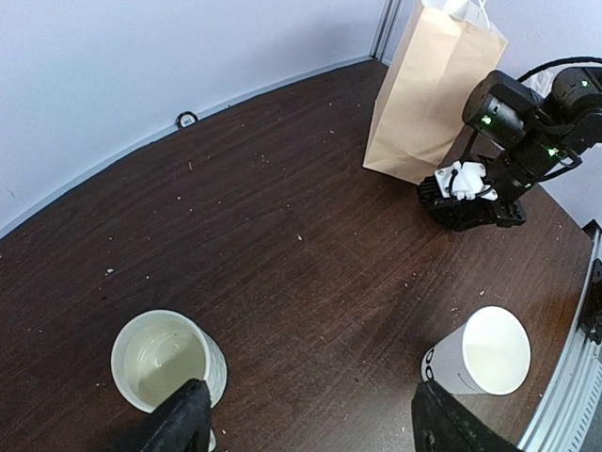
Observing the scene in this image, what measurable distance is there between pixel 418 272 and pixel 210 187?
31.2cm

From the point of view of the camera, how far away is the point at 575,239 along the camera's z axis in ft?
1.652

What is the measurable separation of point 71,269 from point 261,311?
0.264m

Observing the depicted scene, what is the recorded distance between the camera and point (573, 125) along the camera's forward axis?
22.0cm

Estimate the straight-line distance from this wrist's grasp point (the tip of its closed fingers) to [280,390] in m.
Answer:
0.245

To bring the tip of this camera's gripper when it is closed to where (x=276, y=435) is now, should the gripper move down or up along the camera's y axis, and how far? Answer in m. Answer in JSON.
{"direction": "down", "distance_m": 0.154}

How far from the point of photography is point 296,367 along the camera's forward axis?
1.064 ft

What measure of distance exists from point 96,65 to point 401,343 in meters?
0.549

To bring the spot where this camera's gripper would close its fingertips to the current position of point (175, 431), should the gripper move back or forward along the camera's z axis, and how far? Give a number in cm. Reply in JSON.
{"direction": "back", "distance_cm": 2.6}

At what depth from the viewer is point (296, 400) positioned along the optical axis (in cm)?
30.6

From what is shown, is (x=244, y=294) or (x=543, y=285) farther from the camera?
(x=543, y=285)

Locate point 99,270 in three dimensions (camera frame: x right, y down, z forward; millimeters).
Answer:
(-269, 45, 343)

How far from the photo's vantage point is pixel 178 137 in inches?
18.79

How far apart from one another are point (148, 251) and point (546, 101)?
19.97 inches

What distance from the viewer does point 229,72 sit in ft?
1.687

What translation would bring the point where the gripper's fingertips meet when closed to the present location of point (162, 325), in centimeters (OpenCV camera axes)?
(-13.6, 2.9, 16.8)

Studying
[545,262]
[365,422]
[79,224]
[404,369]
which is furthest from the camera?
[545,262]

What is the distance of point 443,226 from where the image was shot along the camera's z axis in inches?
17.93

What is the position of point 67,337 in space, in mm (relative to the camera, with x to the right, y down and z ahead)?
(-292, 123, 291)

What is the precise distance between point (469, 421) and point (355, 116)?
57.6cm

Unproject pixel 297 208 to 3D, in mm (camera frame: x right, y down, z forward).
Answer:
(-16, -37, 436)

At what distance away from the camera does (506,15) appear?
18.54 inches

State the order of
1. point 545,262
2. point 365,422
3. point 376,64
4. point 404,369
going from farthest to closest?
point 376,64 > point 545,262 > point 404,369 > point 365,422

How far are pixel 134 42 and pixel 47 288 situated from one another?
1.179 ft

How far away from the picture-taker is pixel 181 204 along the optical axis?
411mm

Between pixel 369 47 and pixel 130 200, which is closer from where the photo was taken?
pixel 130 200

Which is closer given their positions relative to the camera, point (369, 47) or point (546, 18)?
point (546, 18)
